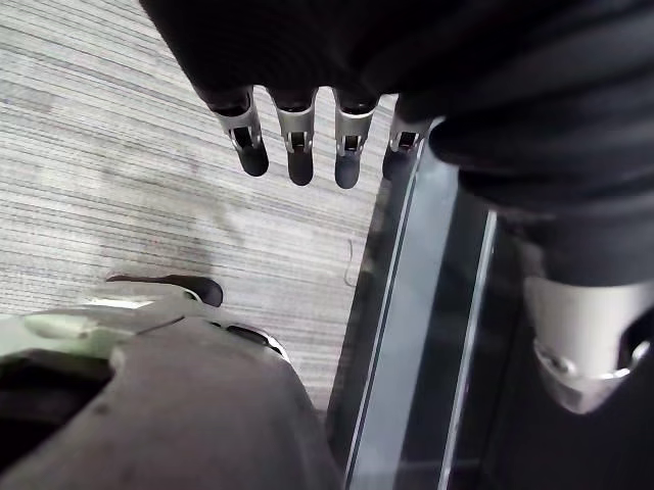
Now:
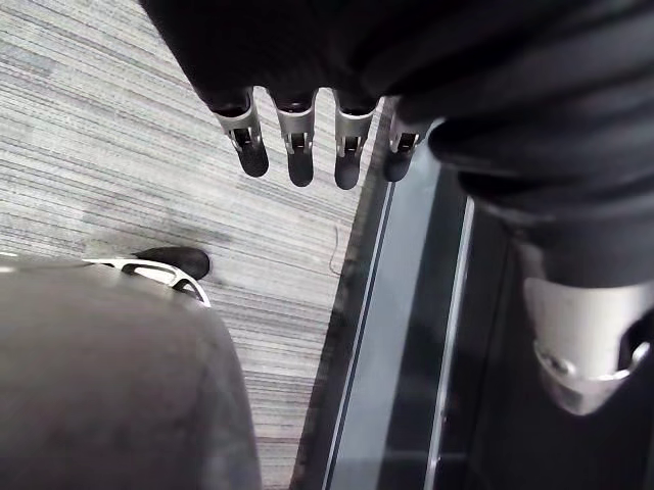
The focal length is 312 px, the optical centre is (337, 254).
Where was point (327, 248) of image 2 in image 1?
[342, 261]
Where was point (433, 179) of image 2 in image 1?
[452, 190]
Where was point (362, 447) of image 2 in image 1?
[378, 460]
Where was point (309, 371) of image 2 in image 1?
[326, 381]
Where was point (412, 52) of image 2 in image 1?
on the gripper
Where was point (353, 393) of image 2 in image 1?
[368, 412]
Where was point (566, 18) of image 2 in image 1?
on the gripper
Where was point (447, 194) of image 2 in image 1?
[467, 205]
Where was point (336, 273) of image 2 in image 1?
[351, 285]
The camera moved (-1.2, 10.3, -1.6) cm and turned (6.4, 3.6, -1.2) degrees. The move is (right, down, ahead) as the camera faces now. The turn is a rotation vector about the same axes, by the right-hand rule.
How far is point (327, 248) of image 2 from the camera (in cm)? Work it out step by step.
Same point in image 1: (342, 261)
Lens distortion: small
Without the rotation = (342, 261) rotated by (-6.4, -3.6, 1.2) degrees = (322, 296)
Parallax in y = 296 - 248 = 48 px
Pixels from centre = 296 - 254 = 42 px
Depth = (focal length · move down - pixels from centre · move ahead) / parallax = (312 · 10.3 - 42 · (-1.6)) / 48 = (3213.6 - (-67.2)) / 48 = 3280.8 / 48 = 68.4 cm
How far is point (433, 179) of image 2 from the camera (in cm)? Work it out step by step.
Same point in image 1: (452, 190)
Lens distortion: small
Without the rotation = (452, 190) rotated by (-6.4, -3.6, 1.2) degrees = (429, 229)
Parallax in y = 229 - 179 = 50 px
Pixels from centre = 229 - 254 = -25 px
Depth = (focal length · move down - pixels from centre · move ahead) / parallax = (312 · 10.3 - (-25) · (-1.6)) / 50 = (3213.6 - 40) / 50 = 3173.6 / 50 = 63.5 cm
